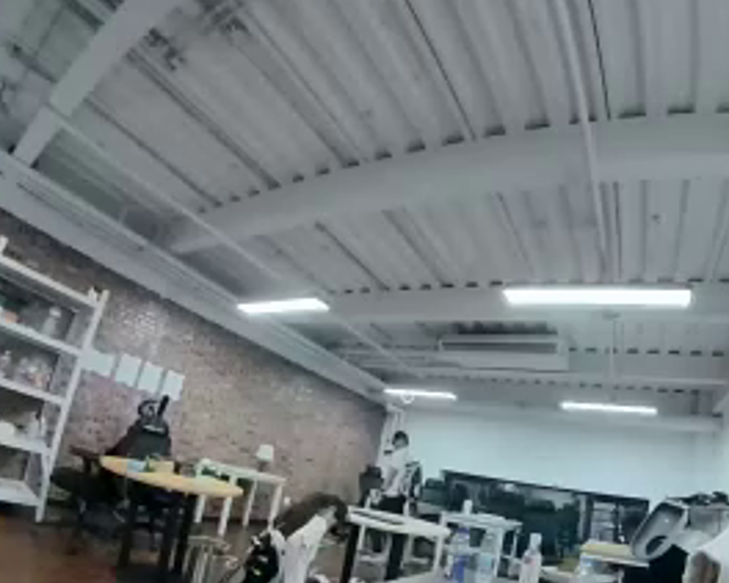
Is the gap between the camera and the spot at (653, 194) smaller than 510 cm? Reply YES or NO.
YES.
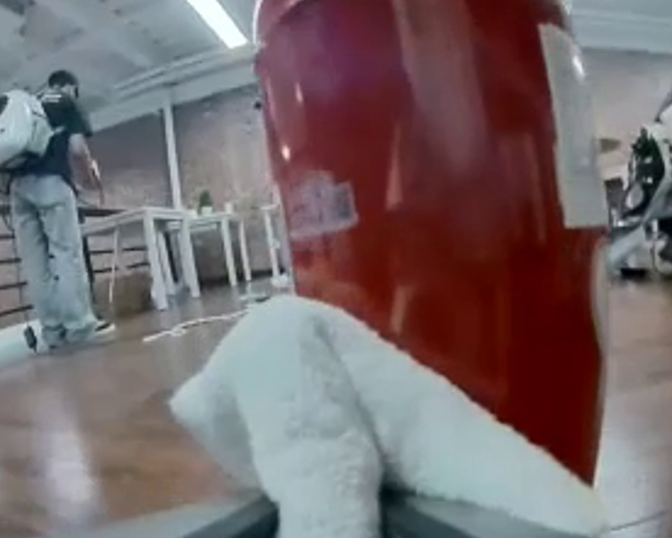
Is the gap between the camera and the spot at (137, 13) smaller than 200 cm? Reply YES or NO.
NO.
